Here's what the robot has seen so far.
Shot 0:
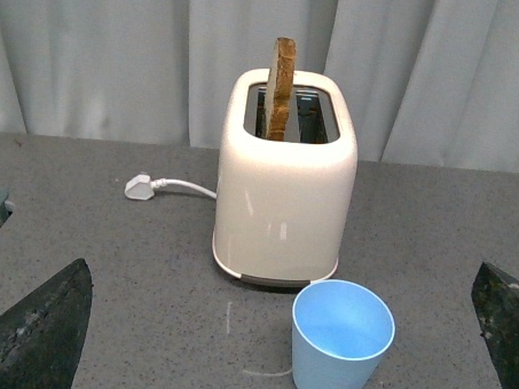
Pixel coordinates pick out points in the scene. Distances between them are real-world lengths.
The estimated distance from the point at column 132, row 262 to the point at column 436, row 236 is 38 centimetres.
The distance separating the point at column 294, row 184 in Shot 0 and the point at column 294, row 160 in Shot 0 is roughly 2 centimetres.
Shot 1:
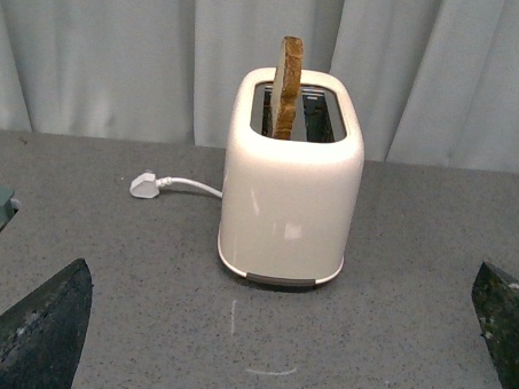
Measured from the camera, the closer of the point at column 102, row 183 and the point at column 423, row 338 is the point at column 423, row 338.
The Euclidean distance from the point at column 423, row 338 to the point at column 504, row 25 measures 43 centimetres.
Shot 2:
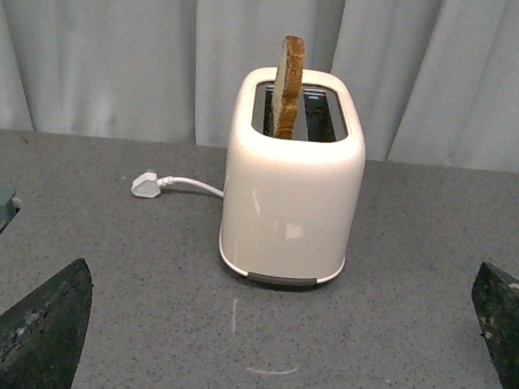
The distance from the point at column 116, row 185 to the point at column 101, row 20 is 24 centimetres.
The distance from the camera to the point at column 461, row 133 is 70 centimetres.
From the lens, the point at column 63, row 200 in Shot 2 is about 58 centimetres away.
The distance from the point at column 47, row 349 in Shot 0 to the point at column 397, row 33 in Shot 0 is 64 centimetres.
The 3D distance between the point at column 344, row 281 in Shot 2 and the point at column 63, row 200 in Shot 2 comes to 37 centimetres.
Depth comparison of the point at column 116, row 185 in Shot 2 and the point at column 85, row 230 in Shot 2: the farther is the point at column 116, row 185 in Shot 2.
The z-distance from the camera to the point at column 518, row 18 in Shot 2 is 61 centimetres.
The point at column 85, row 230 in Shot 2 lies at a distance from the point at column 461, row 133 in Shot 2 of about 55 centimetres.
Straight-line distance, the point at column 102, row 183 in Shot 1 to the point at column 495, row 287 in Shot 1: 59 centimetres.
